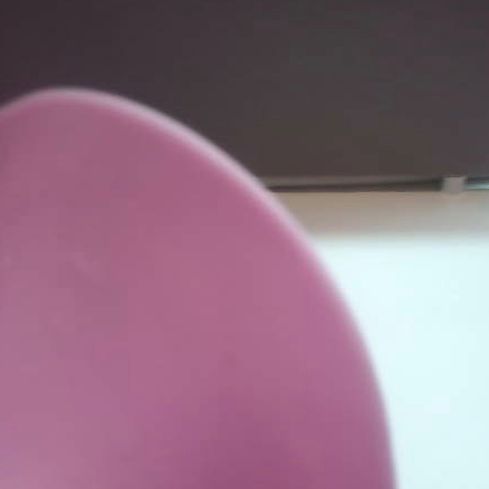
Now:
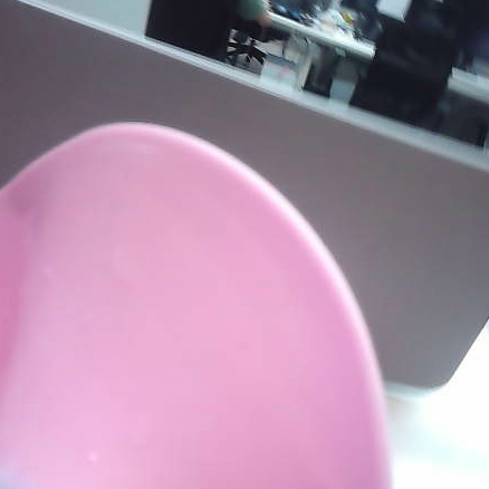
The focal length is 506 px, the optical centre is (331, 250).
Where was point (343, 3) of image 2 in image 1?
out of view
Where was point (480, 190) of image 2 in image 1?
out of view
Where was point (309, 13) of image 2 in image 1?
out of view
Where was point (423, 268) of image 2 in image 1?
out of view
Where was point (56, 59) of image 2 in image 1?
out of view
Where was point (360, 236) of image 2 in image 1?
out of view
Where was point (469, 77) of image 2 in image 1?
out of view
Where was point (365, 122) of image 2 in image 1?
out of view
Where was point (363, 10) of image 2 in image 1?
out of view
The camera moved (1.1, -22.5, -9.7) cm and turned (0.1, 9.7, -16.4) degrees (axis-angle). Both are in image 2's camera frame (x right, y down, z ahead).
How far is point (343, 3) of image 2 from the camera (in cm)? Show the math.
In image 1: out of view, so can't triangulate
Depth: about 393.8 cm
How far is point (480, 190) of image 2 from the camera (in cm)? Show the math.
In image 1: out of view, so can't triangulate
Depth: about 51.9 cm
